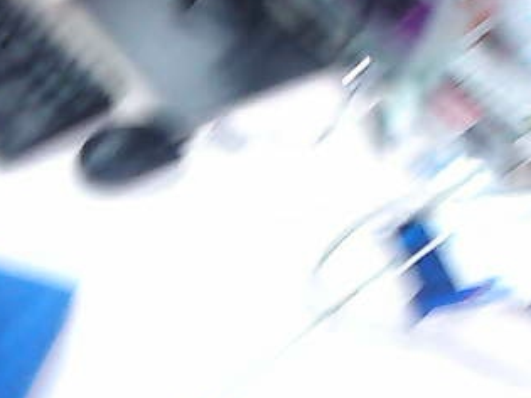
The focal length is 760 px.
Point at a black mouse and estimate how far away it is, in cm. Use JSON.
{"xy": [118, 154], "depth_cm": 68.1}
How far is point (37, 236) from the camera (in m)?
0.649
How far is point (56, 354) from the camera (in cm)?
58.5
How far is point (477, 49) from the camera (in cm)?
83.3
